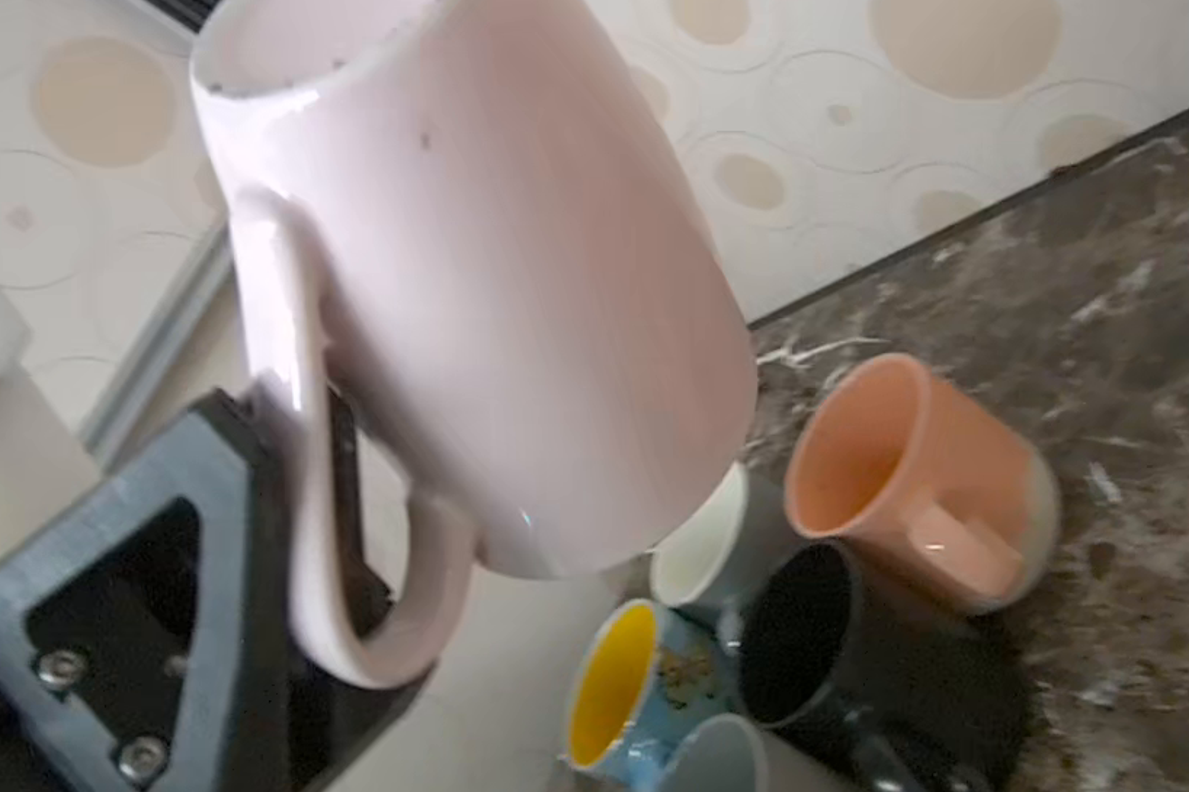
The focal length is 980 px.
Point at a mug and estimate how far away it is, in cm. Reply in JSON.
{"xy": [473, 236], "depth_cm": 14.3}
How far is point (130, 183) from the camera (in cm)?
78.9
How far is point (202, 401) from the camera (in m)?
0.151
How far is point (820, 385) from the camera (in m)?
0.700
